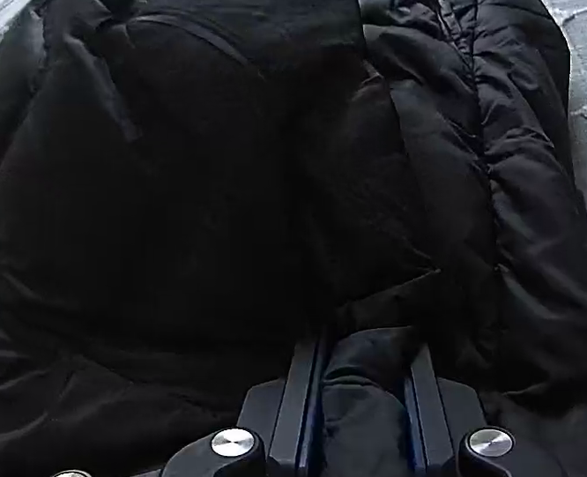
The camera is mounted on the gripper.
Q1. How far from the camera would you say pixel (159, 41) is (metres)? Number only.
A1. 0.135

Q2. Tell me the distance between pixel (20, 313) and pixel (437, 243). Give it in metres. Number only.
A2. 0.131

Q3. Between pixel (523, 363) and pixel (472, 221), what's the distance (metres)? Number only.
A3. 0.039

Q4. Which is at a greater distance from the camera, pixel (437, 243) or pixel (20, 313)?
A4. pixel (20, 313)

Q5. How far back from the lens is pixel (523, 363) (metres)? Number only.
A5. 0.122

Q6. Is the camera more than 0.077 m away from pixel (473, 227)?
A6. yes

